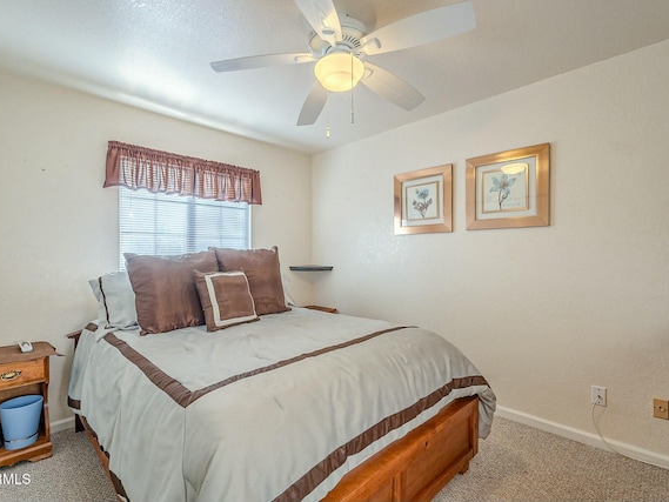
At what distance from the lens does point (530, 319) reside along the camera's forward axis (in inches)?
97.8

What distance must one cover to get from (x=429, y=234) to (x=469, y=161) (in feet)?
2.19

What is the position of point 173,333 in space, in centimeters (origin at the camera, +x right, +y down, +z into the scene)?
(-97, 49, 201)

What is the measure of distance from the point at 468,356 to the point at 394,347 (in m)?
1.35

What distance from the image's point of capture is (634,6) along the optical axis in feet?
5.57

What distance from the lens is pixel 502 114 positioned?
2605 mm

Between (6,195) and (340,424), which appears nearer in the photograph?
(340,424)

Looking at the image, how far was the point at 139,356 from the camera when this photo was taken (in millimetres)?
1616

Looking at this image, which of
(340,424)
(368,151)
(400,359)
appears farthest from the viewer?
(368,151)

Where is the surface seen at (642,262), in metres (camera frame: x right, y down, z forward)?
(1.80, 0.07, 2.08)

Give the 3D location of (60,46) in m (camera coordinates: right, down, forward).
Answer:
(-1.57, -1.17, 1.90)

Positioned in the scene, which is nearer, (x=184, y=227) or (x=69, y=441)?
(x=69, y=441)

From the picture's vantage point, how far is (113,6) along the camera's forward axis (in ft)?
5.28

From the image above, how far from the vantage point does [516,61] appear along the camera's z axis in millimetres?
2165

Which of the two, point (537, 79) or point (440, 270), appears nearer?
point (537, 79)

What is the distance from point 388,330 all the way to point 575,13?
6.16ft

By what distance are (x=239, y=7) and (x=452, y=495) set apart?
2629 mm

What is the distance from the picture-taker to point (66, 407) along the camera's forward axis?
2.35 m

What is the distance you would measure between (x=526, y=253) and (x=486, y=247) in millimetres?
280

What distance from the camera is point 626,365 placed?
213 centimetres

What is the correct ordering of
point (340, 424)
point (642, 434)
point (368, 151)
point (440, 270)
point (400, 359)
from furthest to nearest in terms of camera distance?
point (368, 151)
point (440, 270)
point (642, 434)
point (400, 359)
point (340, 424)

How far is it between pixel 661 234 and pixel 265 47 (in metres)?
2.50

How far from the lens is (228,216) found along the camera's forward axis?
3.38 metres
